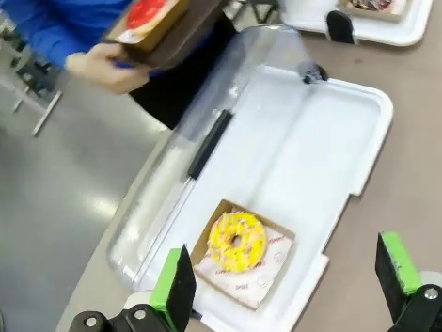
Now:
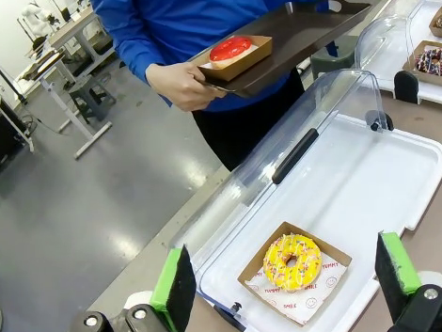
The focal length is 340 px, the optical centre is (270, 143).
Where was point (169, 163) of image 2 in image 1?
[124, 121]
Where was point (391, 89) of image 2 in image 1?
[324, 31]
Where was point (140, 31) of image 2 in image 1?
[48, 17]
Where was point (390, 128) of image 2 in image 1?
[325, 78]
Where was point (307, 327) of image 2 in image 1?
[263, 307]
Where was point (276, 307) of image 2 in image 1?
[228, 291]
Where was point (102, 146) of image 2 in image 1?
[56, 117]
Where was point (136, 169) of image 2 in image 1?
[94, 134]
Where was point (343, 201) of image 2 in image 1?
[282, 167]
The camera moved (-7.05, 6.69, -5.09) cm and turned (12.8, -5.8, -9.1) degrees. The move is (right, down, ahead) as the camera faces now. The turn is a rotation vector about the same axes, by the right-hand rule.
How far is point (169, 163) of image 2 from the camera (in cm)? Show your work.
Same point in image 1: (124, 121)
Lens distortion: too large to triangulate
Depth by eye ≈ 235.1 cm
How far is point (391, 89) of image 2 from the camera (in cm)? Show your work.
Same point in image 1: (324, 31)
Lens distortion: too large to triangulate
Depth by eye ≈ 71.1 cm
